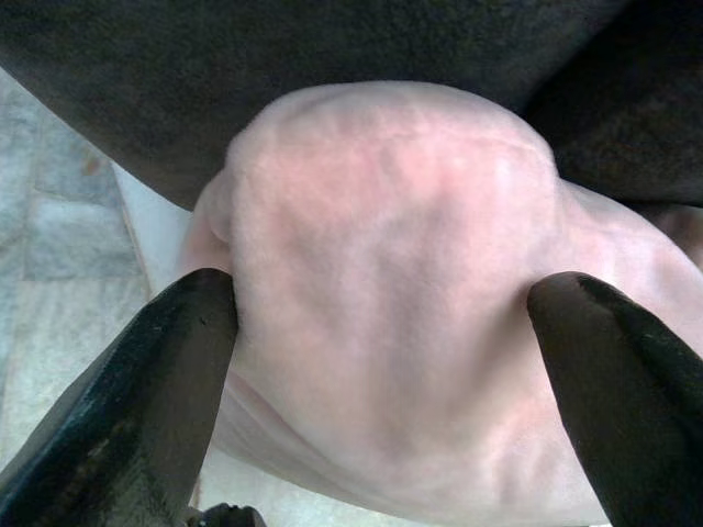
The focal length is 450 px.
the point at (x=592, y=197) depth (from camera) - 15.2 cm.
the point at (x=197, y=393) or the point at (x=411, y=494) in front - The point at (x=197, y=393).
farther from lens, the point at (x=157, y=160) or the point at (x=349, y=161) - The point at (x=157, y=160).
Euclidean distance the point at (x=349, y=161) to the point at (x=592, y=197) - 10.8 cm.
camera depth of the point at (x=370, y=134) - 8.4 cm.
